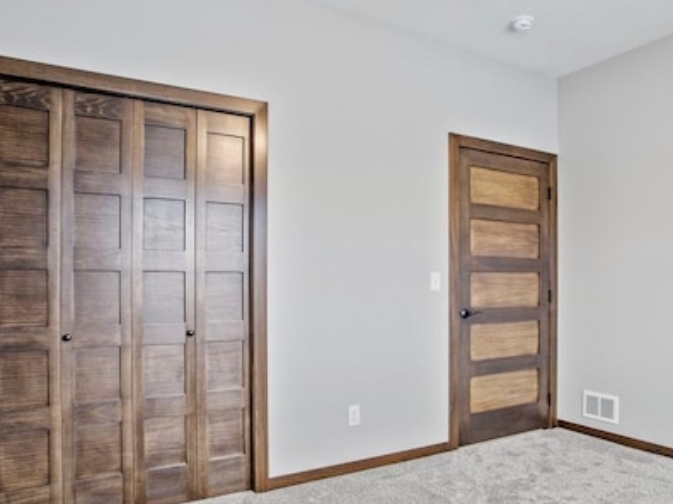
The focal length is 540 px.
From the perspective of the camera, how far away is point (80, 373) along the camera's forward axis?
2.62 m

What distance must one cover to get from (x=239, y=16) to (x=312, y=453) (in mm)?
2442

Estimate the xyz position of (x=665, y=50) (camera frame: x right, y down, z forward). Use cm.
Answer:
(219, -134, 344)

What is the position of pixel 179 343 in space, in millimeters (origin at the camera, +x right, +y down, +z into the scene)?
(-785, 471, 2805)

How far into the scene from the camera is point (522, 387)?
387 centimetres

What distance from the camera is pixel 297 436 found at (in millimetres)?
3013

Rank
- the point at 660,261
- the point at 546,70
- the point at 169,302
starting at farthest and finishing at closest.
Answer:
the point at 546,70
the point at 660,261
the point at 169,302

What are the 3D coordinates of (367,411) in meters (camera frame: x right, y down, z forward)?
(0.20, 0.98, 3.23)

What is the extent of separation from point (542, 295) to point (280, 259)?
2182 millimetres

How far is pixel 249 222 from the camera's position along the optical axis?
2.98 meters

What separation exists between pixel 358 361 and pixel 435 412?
2.29 feet

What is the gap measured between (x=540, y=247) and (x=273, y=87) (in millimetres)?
2323

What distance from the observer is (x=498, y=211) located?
3.83 m

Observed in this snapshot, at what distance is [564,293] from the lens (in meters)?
4.03

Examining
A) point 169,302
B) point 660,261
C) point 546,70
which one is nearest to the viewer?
point 169,302

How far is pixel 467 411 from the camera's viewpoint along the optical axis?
11.8 feet

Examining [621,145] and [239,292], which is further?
[621,145]

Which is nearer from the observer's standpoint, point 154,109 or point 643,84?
point 154,109

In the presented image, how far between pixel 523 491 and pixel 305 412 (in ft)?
4.20

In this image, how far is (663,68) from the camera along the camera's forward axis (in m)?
3.44

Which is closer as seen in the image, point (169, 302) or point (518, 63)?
point (169, 302)

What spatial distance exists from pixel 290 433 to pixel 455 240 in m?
1.63

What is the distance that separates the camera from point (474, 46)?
3696mm
